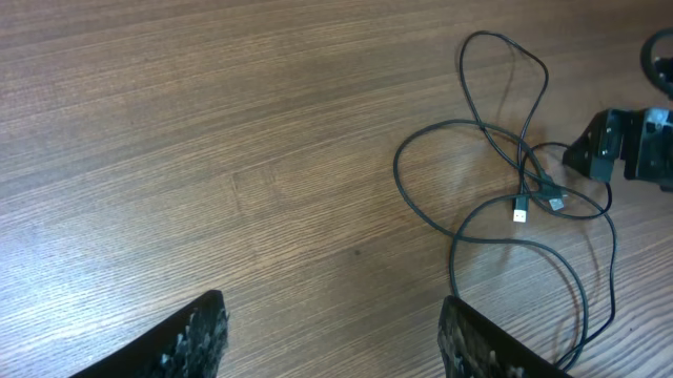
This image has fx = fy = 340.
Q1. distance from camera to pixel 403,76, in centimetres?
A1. 39.6

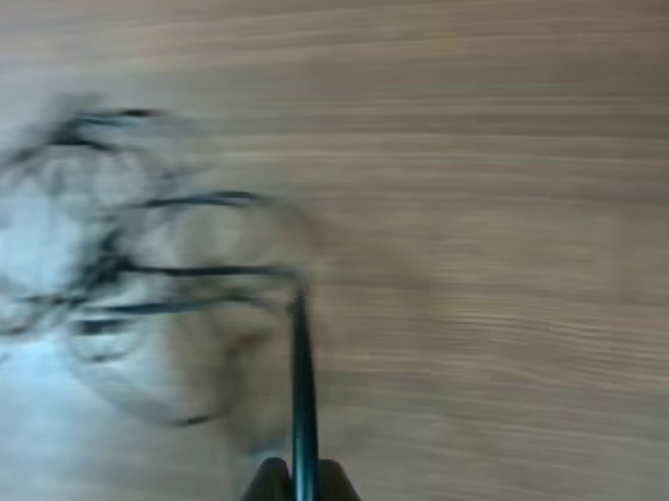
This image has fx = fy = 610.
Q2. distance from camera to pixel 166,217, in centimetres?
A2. 40.7

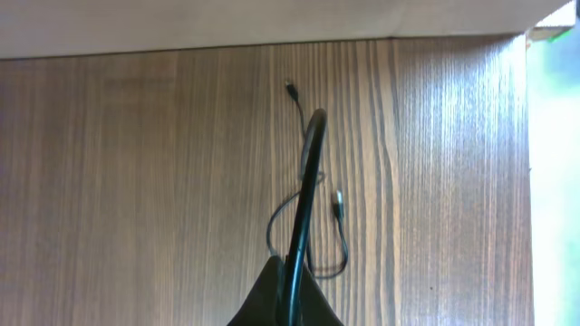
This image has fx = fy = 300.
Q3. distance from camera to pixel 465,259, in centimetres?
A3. 32.4

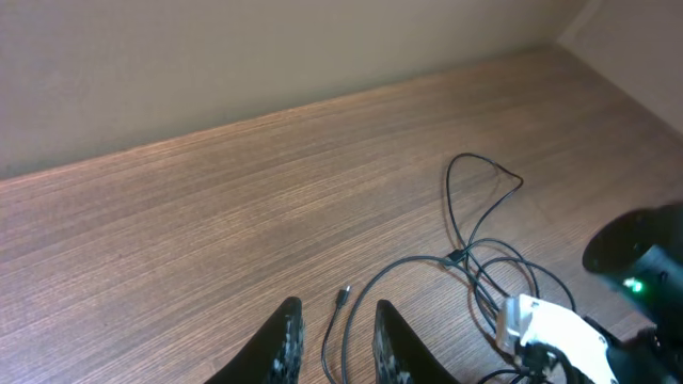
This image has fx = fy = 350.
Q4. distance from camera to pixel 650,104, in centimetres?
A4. 75.3

